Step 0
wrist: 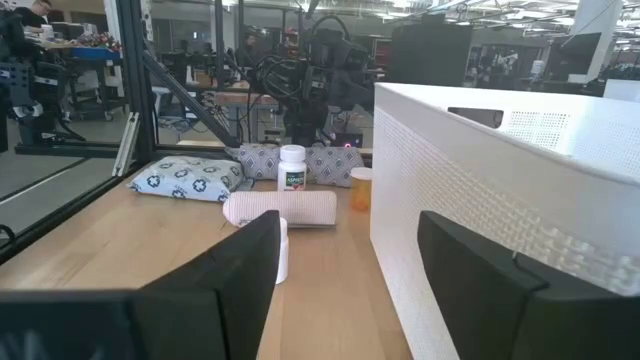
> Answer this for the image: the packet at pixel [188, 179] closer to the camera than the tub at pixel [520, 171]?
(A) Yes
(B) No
B
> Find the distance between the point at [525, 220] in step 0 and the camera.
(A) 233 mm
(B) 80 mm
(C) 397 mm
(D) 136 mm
D
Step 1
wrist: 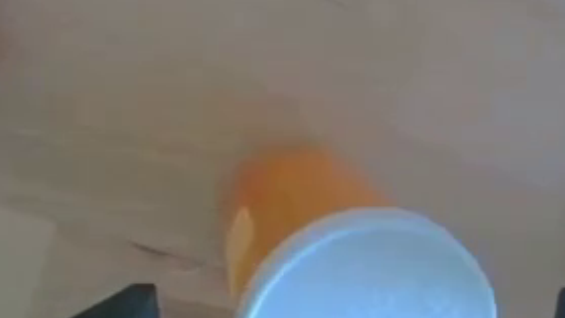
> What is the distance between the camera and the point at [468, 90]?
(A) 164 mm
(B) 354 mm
A
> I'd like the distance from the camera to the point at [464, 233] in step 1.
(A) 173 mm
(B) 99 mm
A
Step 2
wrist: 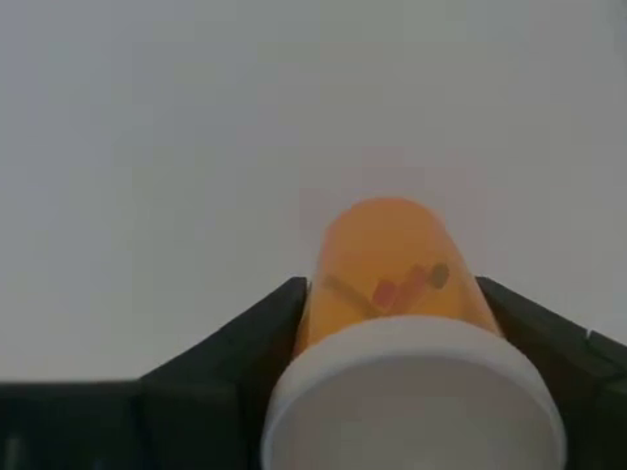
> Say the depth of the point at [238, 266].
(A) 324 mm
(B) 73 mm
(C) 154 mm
C
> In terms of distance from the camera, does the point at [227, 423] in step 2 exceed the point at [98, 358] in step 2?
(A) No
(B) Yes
A
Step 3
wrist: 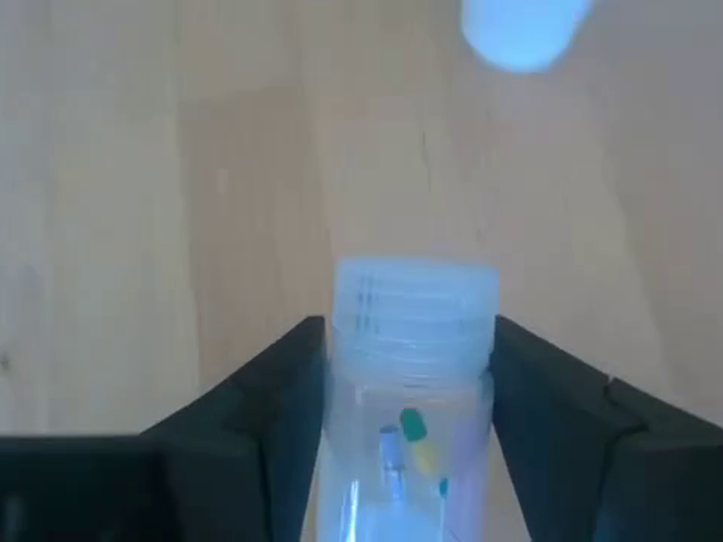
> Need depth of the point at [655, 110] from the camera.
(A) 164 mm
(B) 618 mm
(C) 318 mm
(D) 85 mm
A
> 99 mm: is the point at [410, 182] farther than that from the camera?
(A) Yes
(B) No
A
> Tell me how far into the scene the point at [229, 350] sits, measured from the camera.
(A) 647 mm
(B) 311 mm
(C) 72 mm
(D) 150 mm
D
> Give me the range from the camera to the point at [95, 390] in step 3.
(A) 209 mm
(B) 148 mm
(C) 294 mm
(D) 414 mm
B
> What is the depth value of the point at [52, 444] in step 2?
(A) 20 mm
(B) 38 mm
B
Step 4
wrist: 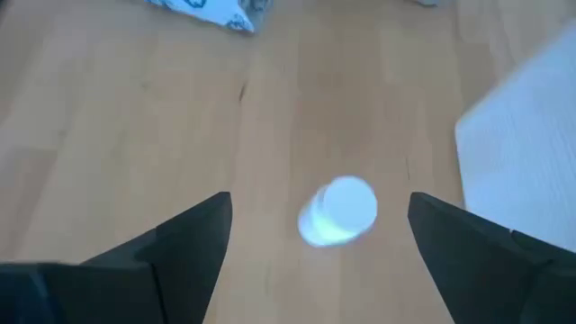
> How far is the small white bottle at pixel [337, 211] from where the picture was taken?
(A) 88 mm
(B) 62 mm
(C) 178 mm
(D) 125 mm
C
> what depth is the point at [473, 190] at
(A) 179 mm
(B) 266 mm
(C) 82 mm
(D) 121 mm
B
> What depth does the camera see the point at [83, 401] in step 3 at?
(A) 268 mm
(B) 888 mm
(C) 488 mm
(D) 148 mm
D
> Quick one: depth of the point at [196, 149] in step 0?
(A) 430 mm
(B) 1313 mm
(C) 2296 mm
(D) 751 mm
D
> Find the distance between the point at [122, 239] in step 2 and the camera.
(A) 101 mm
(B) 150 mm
B
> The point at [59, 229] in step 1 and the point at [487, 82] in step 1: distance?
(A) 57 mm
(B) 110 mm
B
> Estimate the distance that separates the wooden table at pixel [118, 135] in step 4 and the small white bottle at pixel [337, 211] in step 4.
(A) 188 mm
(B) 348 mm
A
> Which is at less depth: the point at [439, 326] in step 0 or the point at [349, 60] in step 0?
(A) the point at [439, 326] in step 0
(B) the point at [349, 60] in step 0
A
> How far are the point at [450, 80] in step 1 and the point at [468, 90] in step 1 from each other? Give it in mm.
6 mm
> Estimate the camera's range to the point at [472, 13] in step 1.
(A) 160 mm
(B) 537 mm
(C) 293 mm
A
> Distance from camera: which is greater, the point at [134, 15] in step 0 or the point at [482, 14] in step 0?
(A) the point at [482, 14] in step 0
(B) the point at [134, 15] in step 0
A
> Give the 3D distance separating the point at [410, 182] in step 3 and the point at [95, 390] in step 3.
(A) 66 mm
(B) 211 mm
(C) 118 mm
C
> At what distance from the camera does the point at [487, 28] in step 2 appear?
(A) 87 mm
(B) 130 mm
B
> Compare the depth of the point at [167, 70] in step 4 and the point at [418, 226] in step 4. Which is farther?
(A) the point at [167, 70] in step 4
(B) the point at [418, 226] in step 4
A
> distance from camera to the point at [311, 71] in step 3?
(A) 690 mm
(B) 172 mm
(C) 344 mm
B
